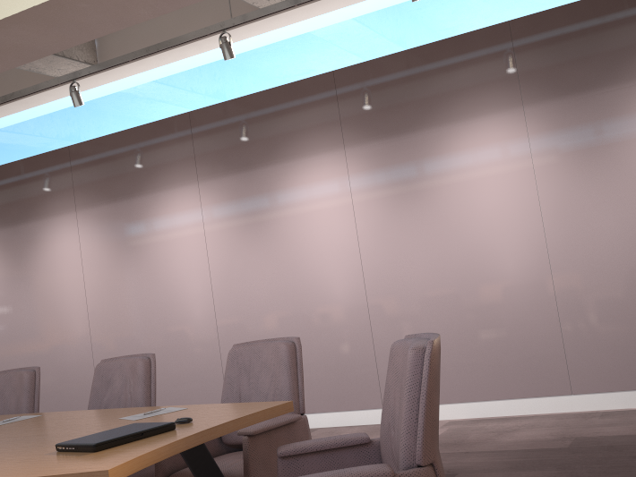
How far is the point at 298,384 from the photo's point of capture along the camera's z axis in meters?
3.74

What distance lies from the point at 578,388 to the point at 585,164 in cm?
168

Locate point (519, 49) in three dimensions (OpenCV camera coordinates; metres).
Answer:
(1.56, -1.47, 6.10)

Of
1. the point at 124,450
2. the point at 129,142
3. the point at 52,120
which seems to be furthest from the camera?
the point at 52,120

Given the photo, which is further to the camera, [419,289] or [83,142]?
[83,142]

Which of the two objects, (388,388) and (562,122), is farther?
(562,122)

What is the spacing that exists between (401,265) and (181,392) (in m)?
2.57

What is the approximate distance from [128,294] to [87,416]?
446 cm

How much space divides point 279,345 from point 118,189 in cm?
463

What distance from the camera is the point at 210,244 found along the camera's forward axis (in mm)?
7453

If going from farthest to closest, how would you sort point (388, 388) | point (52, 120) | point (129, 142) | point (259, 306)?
1. point (52, 120)
2. point (129, 142)
3. point (259, 306)
4. point (388, 388)

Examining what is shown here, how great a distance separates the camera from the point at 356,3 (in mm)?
7104

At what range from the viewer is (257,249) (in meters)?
7.21

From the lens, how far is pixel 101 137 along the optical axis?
26.5 ft

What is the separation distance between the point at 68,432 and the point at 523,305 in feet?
13.0

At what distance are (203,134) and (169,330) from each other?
1.90 meters

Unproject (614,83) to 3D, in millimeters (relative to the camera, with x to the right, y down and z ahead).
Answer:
(2185, -1140, 5777)

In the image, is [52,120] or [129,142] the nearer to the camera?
[129,142]

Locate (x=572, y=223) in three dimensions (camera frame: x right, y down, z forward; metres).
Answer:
(1.91, -0.11, 5.92)

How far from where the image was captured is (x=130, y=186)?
25.9 feet

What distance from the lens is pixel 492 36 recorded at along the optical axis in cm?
620

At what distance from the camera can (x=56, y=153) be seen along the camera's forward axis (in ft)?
27.4

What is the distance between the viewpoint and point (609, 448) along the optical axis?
4.65 m
